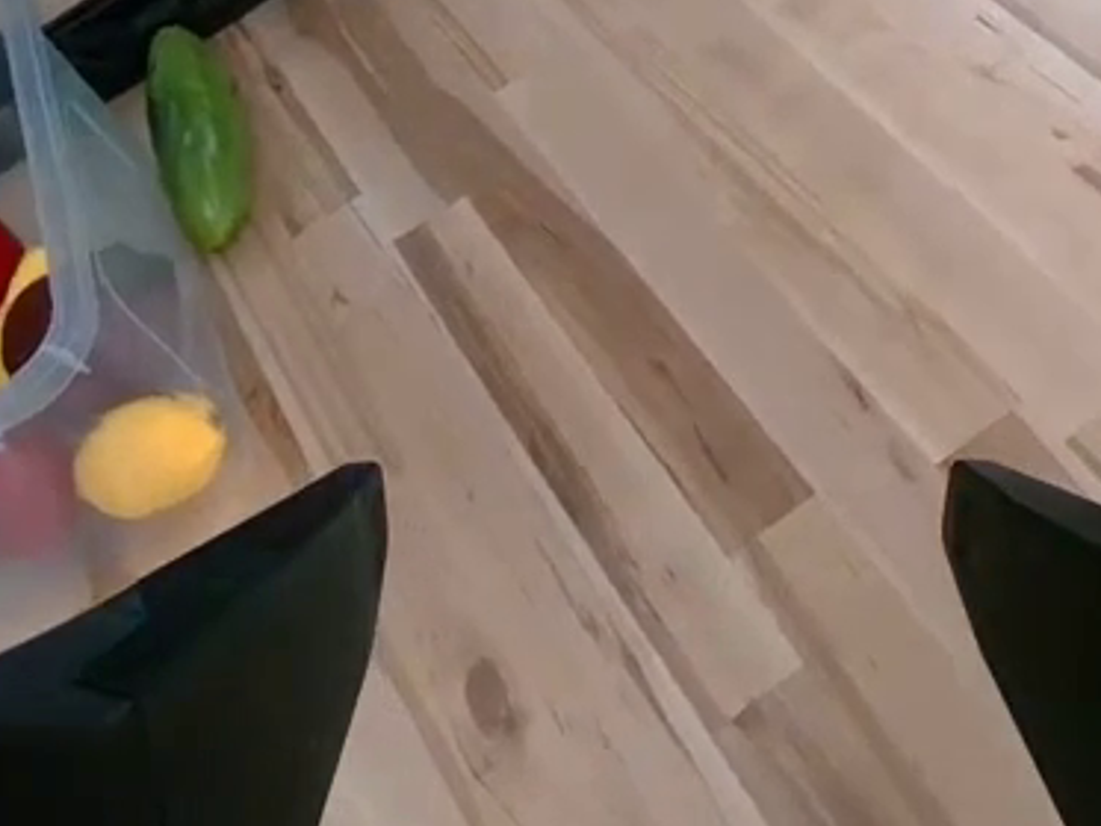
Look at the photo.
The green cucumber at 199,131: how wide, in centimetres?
4.9 cm

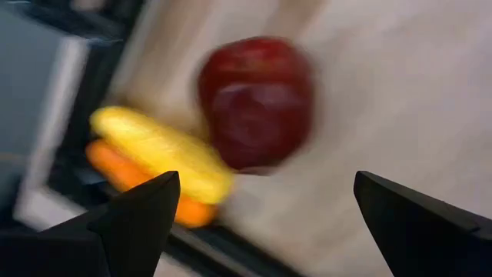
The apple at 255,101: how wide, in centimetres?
6.2 cm

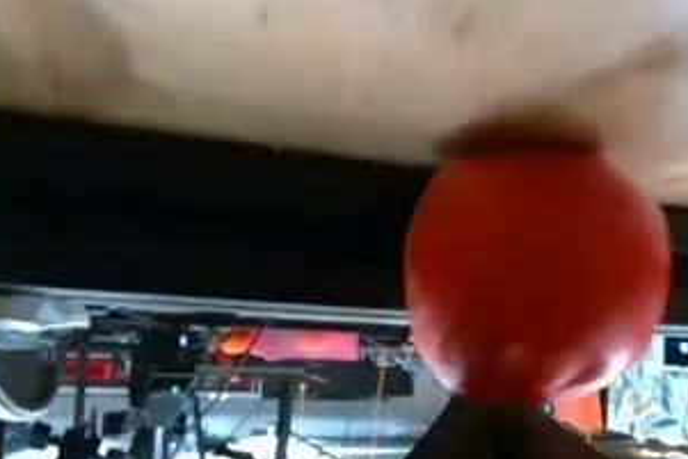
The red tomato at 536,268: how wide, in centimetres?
3.2 cm

